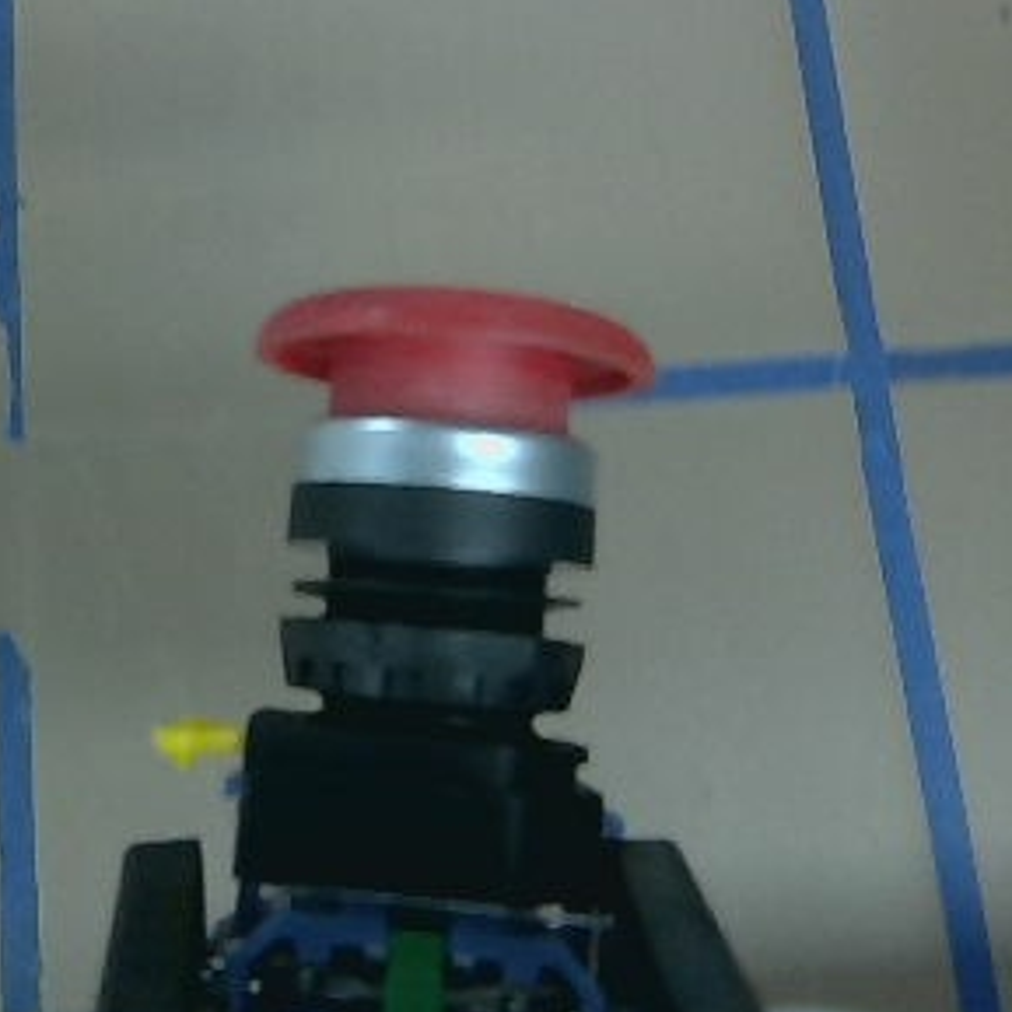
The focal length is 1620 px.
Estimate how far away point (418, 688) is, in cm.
13.7
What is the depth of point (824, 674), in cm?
42.9
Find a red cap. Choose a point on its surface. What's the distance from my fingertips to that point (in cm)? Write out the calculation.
Where the fingertips would meet: pixel (397, 939), depth ≈ 16.0 cm
Red cap: pixel (421, 351), depth ≈ 14.3 cm
Forward = object depth - fingertip depth = 14.3 - 16.0 = -1.7 cm
Right of the fingertips ≈ 0.1 cm
Down from the fingertips ≈ -5.8 cm
Distance = sqrt(forward^2 + right^2 + down^2) = sqrt((-1.7)^2 + 0.1^2 + (-5.8)^2) = 6.0 cm
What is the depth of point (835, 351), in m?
0.452
